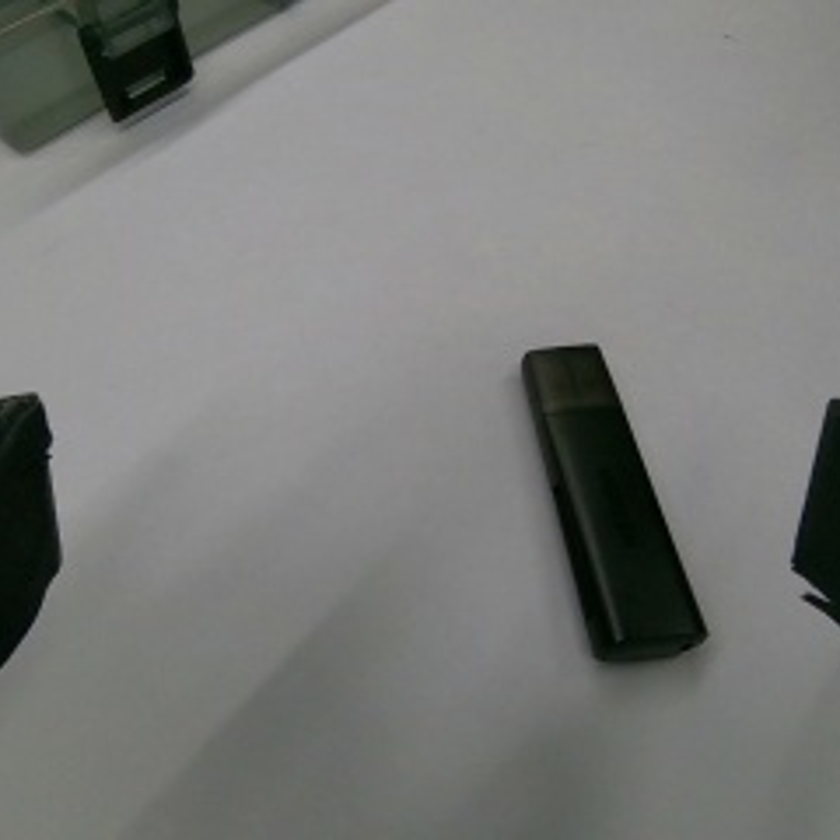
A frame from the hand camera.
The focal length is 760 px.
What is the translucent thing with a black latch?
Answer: It looks like a plastic case or storage box, only partly in view.
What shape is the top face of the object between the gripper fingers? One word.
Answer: Rectangular
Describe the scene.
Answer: A small, dark, elongated object that looks like a USB stick lies on a plain white surface, with soft shadows around it. Part of a translucent greenish-grey container with a black latch shows at the top left. Dark gripper fingers are visible at the left and right edges.
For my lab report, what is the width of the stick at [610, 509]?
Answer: around 1.8 centimetres
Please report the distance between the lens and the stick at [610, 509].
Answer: around 13.4 centimetres
